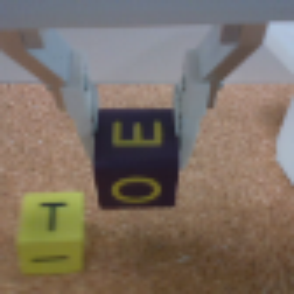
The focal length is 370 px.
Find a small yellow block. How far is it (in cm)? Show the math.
Pixel: (50, 232)
Endpoints: (50, 194), (50, 271)
Apparent span = 271 - 194 = 77 px
Actual span ≈ 4.4 cm
Depth = focal length · actual span / apparent span = 370 · 4.4 / 77 = 21.1 cm
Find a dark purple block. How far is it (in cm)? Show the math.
Pixel: (127, 176)
Endpoints: (136, 110), (136, 204)
Apparent span = 204 - 110 = 94 px
Actual span ≈ 5.0 cm
Depth = focal length · actual span / apparent span = 370 · 5.0 / 94 = 19.7 cm
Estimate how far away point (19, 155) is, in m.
0.292
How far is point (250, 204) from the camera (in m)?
0.288
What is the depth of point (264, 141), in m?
0.351
